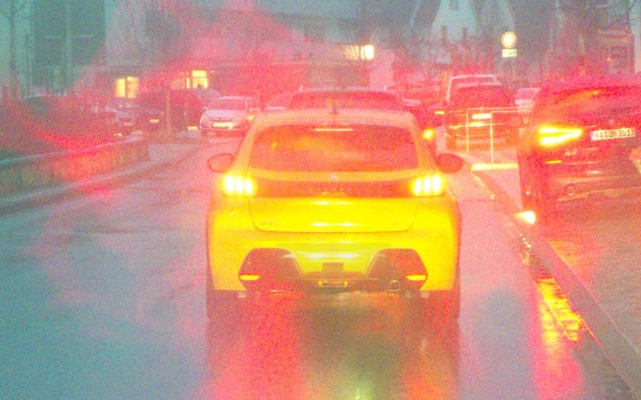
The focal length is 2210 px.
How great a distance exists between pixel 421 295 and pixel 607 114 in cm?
1160

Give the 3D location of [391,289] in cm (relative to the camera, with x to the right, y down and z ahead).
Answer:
(45, 57, 1411)

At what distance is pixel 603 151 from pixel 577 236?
97.7 inches

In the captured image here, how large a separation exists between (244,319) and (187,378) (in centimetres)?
228

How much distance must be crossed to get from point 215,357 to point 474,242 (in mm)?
1857

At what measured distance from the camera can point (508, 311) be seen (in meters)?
14.2

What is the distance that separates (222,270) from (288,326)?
57cm

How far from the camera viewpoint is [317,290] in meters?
14.1

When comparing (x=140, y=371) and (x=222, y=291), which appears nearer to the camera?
(x=140, y=371)

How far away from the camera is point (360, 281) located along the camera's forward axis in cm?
1413

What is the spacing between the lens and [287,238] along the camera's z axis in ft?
46.5

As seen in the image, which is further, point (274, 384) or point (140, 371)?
point (274, 384)

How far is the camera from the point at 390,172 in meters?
14.3

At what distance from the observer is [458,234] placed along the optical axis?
46.9 feet

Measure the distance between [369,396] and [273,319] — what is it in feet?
2.57

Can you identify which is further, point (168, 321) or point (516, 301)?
point (168, 321)

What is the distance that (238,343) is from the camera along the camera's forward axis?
46.6ft

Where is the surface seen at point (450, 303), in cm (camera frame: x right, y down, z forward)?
(84, 67, 1425)

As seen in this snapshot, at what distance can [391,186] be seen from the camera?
559 inches

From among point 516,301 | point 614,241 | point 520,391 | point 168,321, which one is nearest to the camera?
point 520,391

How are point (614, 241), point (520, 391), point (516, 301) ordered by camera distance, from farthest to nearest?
point (614, 241), point (516, 301), point (520, 391)

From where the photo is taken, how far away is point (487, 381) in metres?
12.0

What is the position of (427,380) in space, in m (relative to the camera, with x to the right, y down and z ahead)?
(0.69, 1.15, 14.18)
